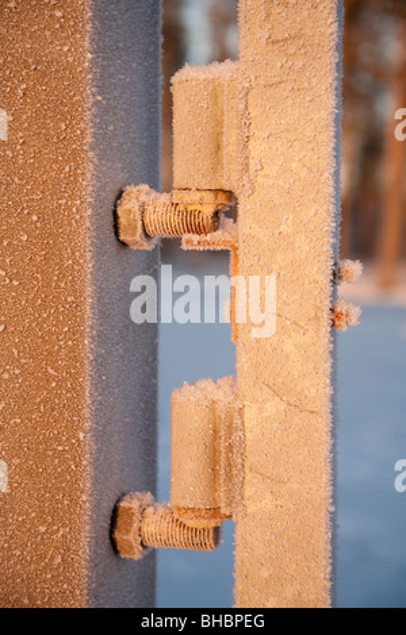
From the camera, how far is the hexagonal nut at (x=131, y=524) in m? Tell me briefly.
Answer: Close to 0.435 meters.
Find the distance between the bolt at (x=167, y=214) and the camera. In m, please. Tell me briefly.
Answer: Roughly 0.414 meters.
Estimate how far the threaded rod at (x=179, y=219) lies from the bolt at (x=167, y=214) in the physical scene. In m, please. Tell me briefly.
Answer: Best guess: 0.007 meters.
i need the depth for the threaded bolt shaft at (x=156, y=528)
In m, please. Tell me briefly.
Answer: 0.429 meters from the camera.
Distance of the threaded rod at (x=179, y=219) from the lens in m? Tell me briefly.
Answer: About 0.412 meters from the camera.
Find the real distance, not the image one, between the hexagonal nut at (x=131, y=524) and the threaded bolt shaft at (x=156, y=528). In m, please. Tell me briefly.
Answer: Best guess: 0.013 meters.
